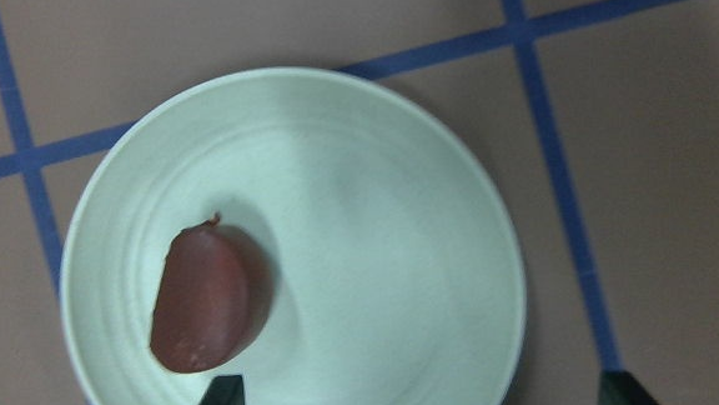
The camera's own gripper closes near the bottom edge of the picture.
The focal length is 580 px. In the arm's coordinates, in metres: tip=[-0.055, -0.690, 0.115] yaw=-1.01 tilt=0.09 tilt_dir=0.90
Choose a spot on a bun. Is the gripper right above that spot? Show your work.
Bun: pixel (201, 299)
Spot straight below the gripper: (406, 297)
Gap right in the picture ≈ -0.083 m
Gap up in the picture ≈ 0.009 m
Picture right, in the arm's axes = (cos(yaw), sin(yaw)) = (cos(-1.01), sin(-1.01)) = (0.532, -0.847)
Picture up, in the arm's axes = (-sin(yaw), cos(yaw)) = (0.847, 0.532)
Move = gap right × picture right + gap up × picture up = -0.083 × (0.532, -0.847) + 0.009 × (0.847, 0.532) = (-0.037, 0.075) m
Target = tip + move = (-0.055, -0.690) + (-0.037, 0.075) = (-0.092, -0.615) m
Distance to move = √((-0.037)² + 0.075²) = 0.084 m
Lined up (within 0.02 m)? 0.084 ≥ 0.02, so no
